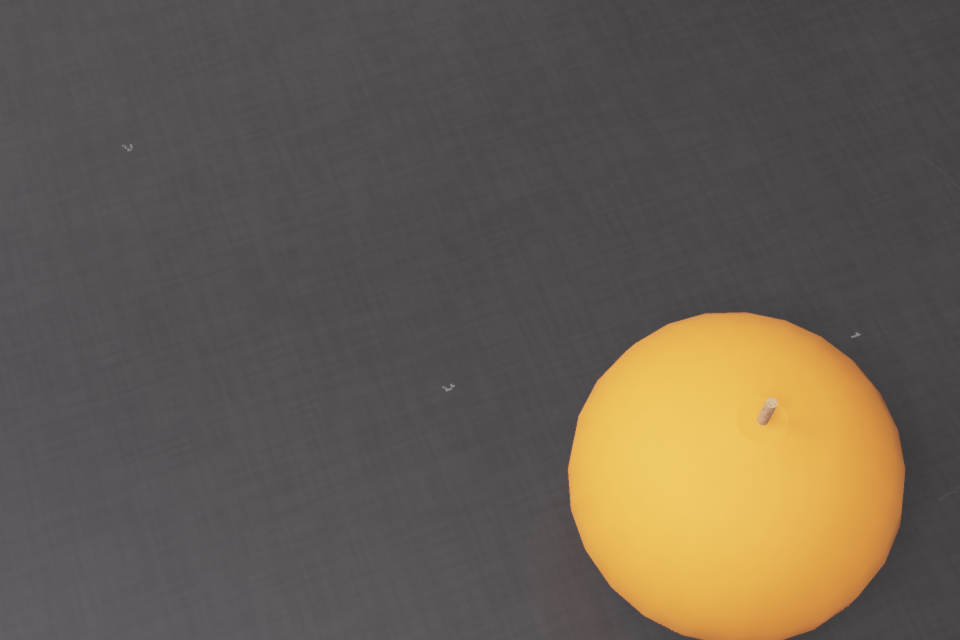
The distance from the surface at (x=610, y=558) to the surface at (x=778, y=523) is 42mm.
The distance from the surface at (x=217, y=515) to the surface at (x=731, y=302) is 155mm.
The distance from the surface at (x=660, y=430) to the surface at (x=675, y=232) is 113mm.
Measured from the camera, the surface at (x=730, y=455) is 309mm away.
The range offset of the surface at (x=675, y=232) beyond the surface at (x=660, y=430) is 100mm.
